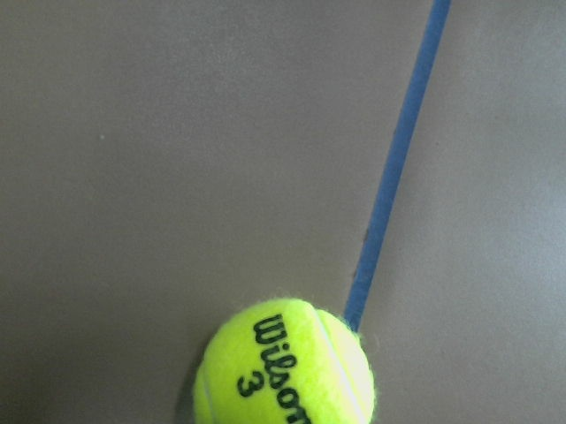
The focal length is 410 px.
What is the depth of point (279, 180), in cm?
19.6
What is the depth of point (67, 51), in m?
0.171
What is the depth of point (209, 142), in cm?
18.7
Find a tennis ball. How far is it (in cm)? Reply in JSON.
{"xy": [284, 362], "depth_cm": 13.6}
